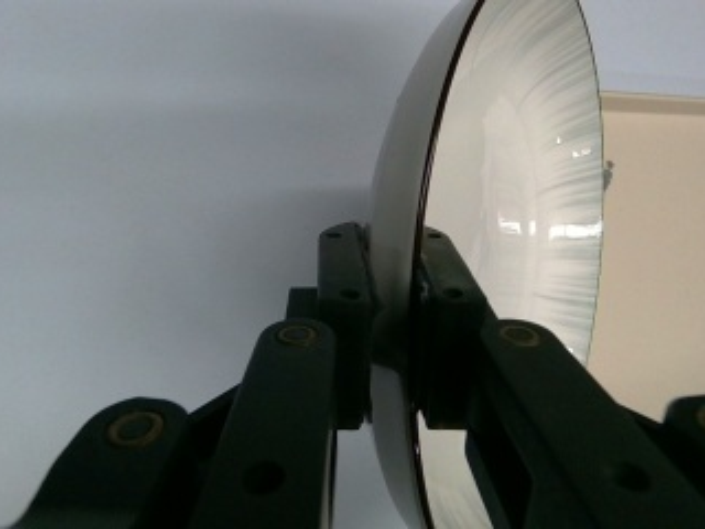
Q1. How far from pixel [157, 69] is the tray seen at [695, 241] in centimeters? Answer in JSON.
A1. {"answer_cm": 35.8}

Q2. Where along the depth axis is pixel [384, 49], counting from the camera in centimeters? Answer in JSON.
A2. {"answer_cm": 24.1}

Q3. What's the depth of pixel [157, 69] in this frame in centimeters? Answer in JSON.
A3. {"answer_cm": 20.1}

Q4. I want to know how far the tray seen at [695, 241] is from the camera. (in centimeters) Answer in JSON.
A4. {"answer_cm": 33.7}

Q5. Distance of pixel [384, 49] relative to pixel [393, 87] in centimeters? Answer in JSON.
A5. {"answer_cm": 1.9}

Q6. Say which is more distant from the camera: pixel [5, 65] or pixel [393, 87]. Answer in JSON.
A6. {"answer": "pixel [393, 87]"}

Q7. Give me the depth of pixel [104, 360]. (in centimeters) Answer in JSON.
A7. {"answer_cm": 19.7}

